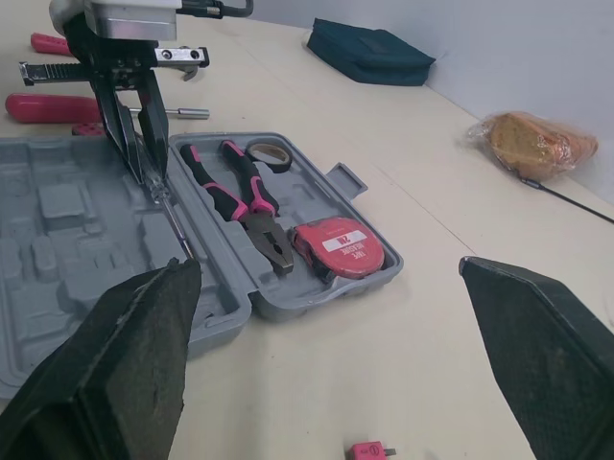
Find the depth of pixel column 99, row 333. I need it in mm. Roughly is fine. Number only.
62
depth check: pixel column 541, row 116 vs pixel column 291, row 330, which is farther
pixel column 541, row 116
Quick one: pixel column 422, row 398 nearer the lens than pixel column 338, row 178? Return a boolean.
true
How far is pixel column 126, row 176 from where the picture was taken? I need it in mm. Roughly is fine. Number only.
285
What's the range from the camera to pixel column 128, row 229? I need it in mm. Roughly is fine. Number only.
252
I'm wondering how far pixel column 99, row 333 is from pixel column 338, row 178. I need it in mm. Roughly is fine. Number only.
319
How far do you reckon pixel column 422, row 398 is from pixel column 291, row 330? I need it in mm. Roughly is fine. Number only.
90
